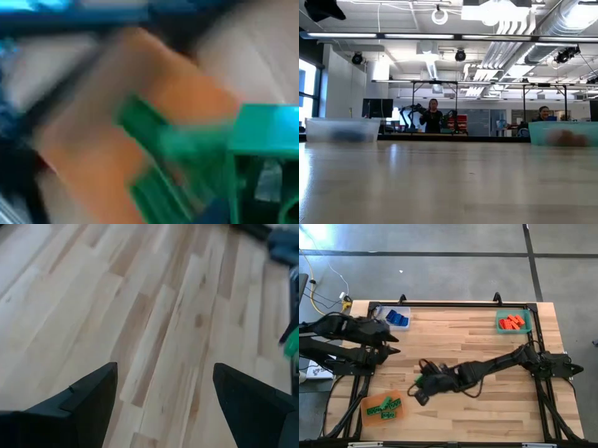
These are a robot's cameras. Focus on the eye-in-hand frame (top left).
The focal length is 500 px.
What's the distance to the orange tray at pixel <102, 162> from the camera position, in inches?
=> 16.8
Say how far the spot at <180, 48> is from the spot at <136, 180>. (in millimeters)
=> 132
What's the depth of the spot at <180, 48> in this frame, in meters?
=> 0.457
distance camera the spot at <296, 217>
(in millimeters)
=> 87
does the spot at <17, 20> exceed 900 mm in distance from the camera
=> No.
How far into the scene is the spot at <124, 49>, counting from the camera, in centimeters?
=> 42.4
